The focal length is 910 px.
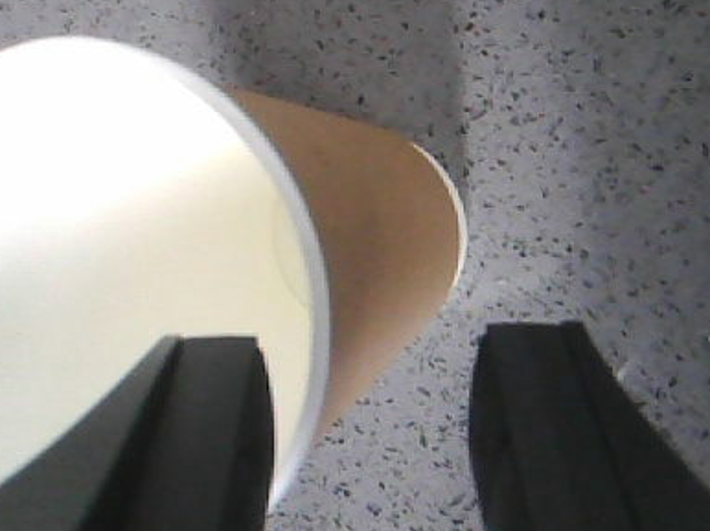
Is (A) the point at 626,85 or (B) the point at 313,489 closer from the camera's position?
(A) the point at 626,85

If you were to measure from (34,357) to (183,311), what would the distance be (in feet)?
0.127

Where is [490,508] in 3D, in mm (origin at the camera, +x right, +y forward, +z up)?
(15, 101, -26)

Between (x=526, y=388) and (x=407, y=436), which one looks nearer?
(x=526, y=388)

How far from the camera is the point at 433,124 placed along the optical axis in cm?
25.1

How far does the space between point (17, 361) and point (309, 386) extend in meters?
0.075

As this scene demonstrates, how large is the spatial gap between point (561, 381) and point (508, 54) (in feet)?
0.514

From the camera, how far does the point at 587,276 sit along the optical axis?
239 mm

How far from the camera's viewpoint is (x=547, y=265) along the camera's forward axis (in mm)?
243

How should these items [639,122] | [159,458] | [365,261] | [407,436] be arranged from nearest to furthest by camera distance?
[159,458] → [365,261] → [639,122] → [407,436]

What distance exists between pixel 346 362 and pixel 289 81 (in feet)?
0.451

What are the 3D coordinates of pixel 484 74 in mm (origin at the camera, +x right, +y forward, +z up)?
(36, 244, 52)

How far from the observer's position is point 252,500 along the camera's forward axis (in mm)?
93

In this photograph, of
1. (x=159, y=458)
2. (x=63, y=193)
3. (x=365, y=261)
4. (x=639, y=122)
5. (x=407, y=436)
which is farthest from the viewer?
(x=407, y=436)

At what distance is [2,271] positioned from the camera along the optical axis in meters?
0.181

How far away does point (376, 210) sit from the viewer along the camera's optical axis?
17.7 cm

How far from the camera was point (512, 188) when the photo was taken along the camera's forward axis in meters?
0.244

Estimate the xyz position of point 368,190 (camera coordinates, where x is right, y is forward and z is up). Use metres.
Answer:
(0.003, 0.177, 0.015)

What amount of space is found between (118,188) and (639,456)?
143 millimetres

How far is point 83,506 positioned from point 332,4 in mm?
208

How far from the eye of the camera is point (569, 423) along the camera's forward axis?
0.311 feet

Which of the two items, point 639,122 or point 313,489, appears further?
point 313,489

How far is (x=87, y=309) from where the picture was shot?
0.197 metres
